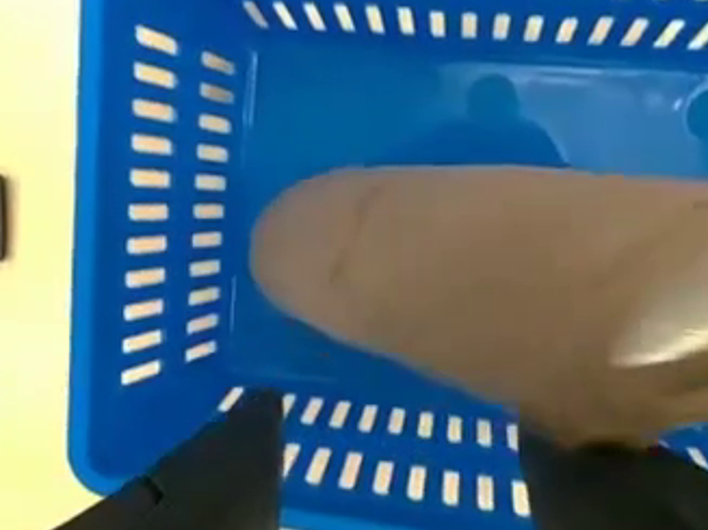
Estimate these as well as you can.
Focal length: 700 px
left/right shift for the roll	0.010 m right
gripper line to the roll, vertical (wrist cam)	0.027 m up
